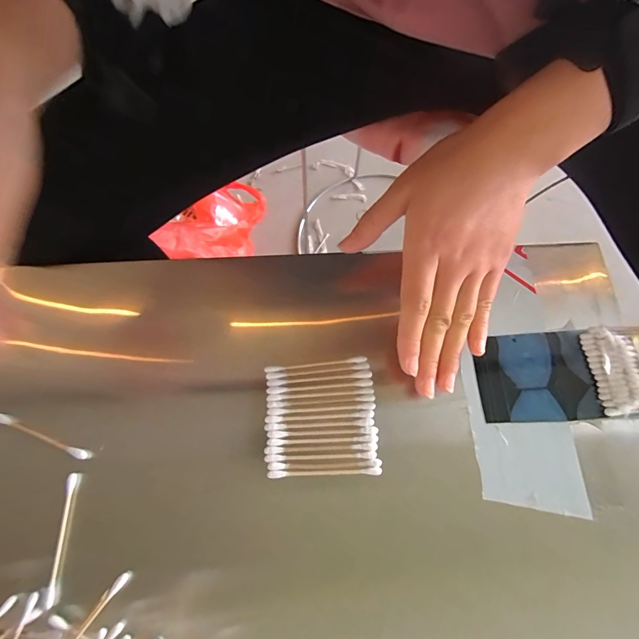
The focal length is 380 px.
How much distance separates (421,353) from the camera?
0.245m

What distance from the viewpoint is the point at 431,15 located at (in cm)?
26.8

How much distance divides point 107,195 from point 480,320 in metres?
0.280

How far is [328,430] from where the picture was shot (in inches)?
9.90

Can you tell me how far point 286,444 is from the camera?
247mm

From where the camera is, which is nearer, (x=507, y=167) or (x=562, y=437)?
(x=507, y=167)

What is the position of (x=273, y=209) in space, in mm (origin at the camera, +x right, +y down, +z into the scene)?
(-98, -235, 806)

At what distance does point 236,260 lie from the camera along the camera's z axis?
310 millimetres

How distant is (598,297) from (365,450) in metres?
0.212

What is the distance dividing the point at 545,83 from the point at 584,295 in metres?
0.156

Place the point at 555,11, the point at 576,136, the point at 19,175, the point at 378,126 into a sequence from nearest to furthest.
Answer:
the point at 19,175
the point at 576,136
the point at 555,11
the point at 378,126

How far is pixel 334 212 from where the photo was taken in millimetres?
843

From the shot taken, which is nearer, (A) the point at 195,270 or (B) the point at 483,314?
(B) the point at 483,314

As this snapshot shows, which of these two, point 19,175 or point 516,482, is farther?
point 516,482

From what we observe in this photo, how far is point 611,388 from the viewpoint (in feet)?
0.843

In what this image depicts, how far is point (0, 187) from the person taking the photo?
15.7cm

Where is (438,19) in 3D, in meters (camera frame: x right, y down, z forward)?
(0.084, -0.213, 0.268)

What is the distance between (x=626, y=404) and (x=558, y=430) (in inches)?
1.88

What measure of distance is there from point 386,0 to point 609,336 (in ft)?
0.935

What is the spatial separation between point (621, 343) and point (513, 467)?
0.380ft

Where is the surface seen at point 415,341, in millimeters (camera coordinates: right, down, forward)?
(62, 14, 243)

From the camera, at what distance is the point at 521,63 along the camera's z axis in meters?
0.262

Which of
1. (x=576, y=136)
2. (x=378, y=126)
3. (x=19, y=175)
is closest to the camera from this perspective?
(x=19, y=175)
